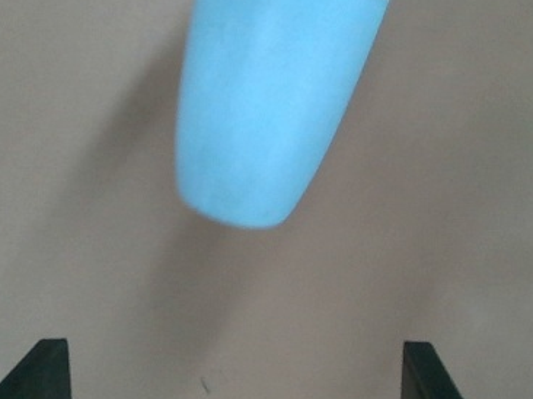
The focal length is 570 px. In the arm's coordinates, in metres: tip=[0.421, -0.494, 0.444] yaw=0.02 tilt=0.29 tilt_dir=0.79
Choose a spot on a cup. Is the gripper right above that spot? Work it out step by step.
Cup: pixel (281, 32)
Going straight down, the gripper lands at: (174, 269)
Error right in the image ≈ 0.039 m
Error up in the image ≈ 0.138 m
Image right, in the arm's axes = (cos(yaw), sin(yaw)) = (cos(0.02), sin(0.02)) = (1.000, 0.020)
Image up, in the arm's axes = (-sin(yaw), cos(yaw)) = (-0.020, 1.000)
Move = error right × image right + error up × image up = 0.039 × (1.000, 0.020) + 0.138 × (-0.020, 1.000) = (0.036, 0.139) m
New position = tip + move = (0.421, -0.494) + (0.036, 0.139) = (0.457, -0.355) m
Length of the move = √(0.036² + 0.139²) = 0.144 m
Lined up (within 0.02 m)? 0.144 ≥ 0.02, so no
